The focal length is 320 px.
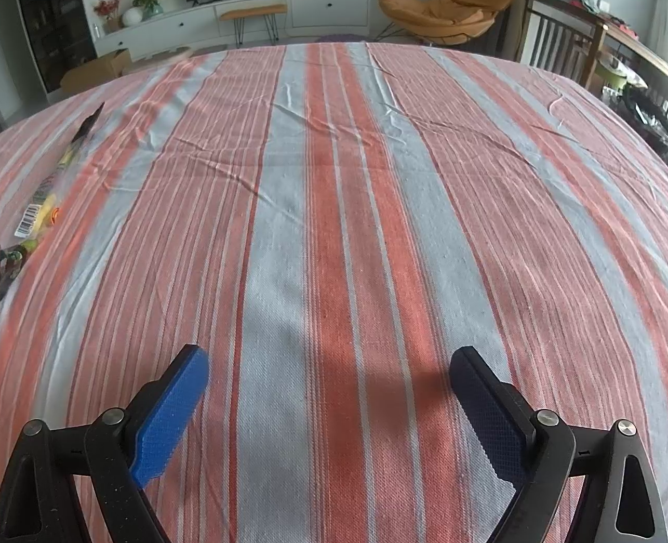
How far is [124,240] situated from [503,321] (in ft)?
0.64

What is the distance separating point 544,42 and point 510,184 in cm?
204.4

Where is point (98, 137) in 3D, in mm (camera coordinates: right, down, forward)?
(-225, -127, 226)

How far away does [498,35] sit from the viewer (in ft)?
5.18

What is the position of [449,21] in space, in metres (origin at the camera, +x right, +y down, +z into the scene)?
(0.591, -1.242, 1.166)

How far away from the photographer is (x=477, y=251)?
146mm

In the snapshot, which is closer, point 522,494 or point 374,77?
point 522,494

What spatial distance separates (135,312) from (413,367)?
12.1 cm

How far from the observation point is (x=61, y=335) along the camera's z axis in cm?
11.5

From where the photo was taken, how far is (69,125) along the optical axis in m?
0.27

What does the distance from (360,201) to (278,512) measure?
5.71 inches

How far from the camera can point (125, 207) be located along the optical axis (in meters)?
0.17

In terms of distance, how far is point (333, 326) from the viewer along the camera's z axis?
0.12m

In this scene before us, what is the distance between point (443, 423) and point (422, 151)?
162 millimetres

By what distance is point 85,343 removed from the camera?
0.373 feet

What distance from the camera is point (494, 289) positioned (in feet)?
0.44

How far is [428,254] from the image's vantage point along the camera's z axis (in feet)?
0.47

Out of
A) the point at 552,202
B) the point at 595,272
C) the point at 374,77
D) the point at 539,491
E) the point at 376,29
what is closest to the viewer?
the point at 539,491

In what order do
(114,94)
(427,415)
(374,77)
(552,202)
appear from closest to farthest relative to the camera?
1. (427,415)
2. (552,202)
3. (374,77)
4. (114,94)

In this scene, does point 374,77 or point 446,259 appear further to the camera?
point 374,77

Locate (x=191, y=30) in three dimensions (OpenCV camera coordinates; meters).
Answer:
(-1.105, -1.890, 1.811)
